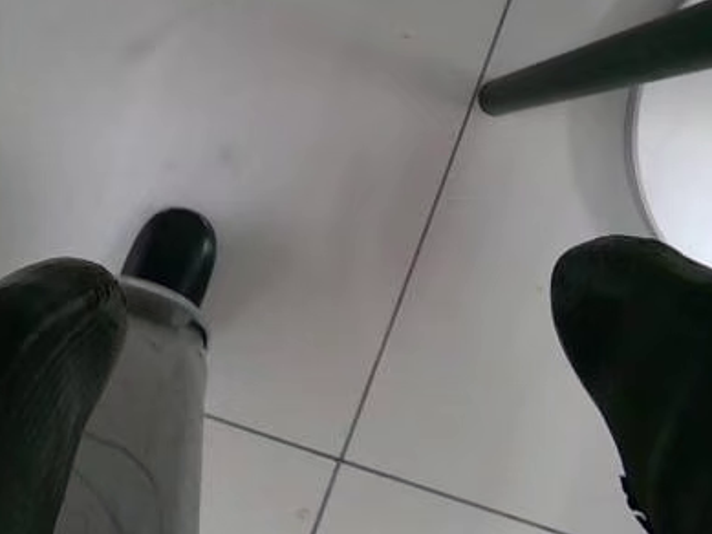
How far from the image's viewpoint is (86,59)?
58.0 centimetres

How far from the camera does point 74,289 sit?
0.083 metres

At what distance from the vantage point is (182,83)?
1.952 ft

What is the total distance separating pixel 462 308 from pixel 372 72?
217mm

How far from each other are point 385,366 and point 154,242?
0.226 metres

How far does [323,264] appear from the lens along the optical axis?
0.635 m

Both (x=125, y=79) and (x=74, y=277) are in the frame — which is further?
(x=125, y=79)

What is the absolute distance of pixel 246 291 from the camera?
0.627 meters

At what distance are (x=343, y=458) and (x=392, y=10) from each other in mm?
389

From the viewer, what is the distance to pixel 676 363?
0.267 ft

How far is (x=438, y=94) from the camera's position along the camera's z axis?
0.629 meters

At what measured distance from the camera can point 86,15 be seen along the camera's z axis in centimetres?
57.5

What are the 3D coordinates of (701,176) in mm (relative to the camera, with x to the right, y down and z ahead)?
(276, -75, 624)

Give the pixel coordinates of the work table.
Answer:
(678,50)

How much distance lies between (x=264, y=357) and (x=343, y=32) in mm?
285

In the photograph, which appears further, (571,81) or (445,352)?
(445,352)

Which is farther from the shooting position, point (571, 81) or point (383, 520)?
point (383, 520)

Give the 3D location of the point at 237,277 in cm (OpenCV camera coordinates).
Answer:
(-10.3, 0.8, 62.4)
